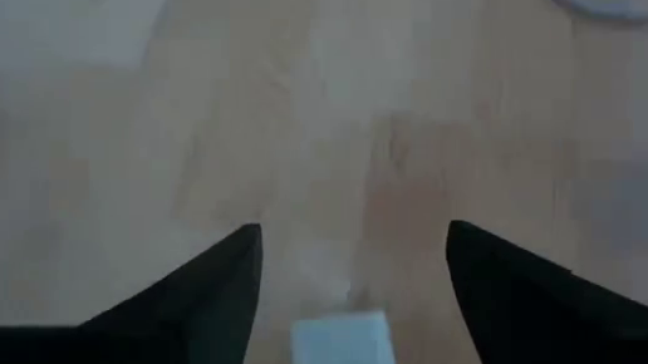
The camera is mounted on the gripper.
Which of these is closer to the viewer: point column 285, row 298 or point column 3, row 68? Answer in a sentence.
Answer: Point column 285, row 298 is the nearer one.
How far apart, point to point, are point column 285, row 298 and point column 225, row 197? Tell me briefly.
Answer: Straight line: 0.051 m.
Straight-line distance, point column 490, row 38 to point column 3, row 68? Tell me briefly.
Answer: 0.254 m
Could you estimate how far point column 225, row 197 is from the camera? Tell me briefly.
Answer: Around 0.178 m.
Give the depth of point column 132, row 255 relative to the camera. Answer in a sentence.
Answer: Point column 132, row 255 sits about 0.173 m away.
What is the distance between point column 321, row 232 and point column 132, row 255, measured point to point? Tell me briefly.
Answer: approx 0.082 m
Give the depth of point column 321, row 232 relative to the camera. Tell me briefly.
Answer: Maybe 0.171 m.
